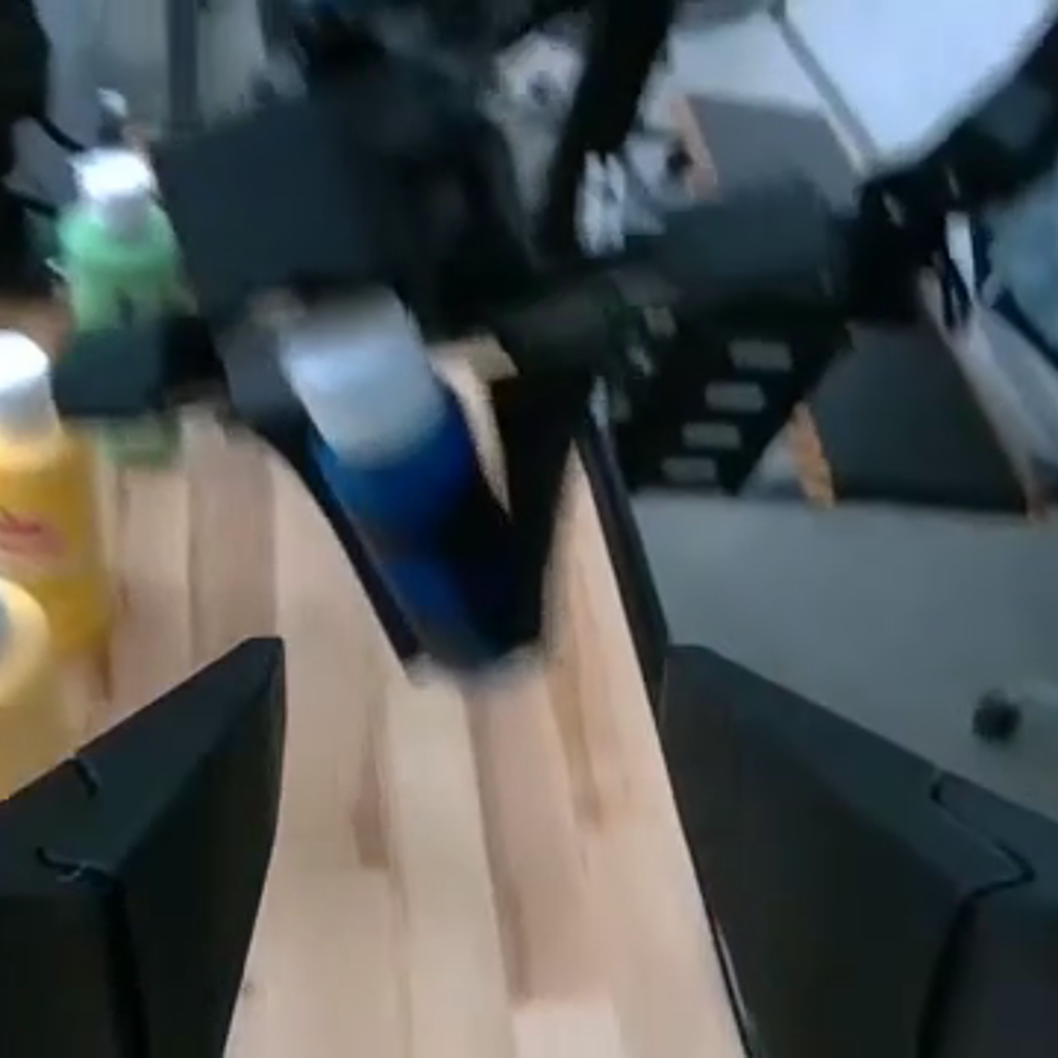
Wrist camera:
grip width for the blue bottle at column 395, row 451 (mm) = 29
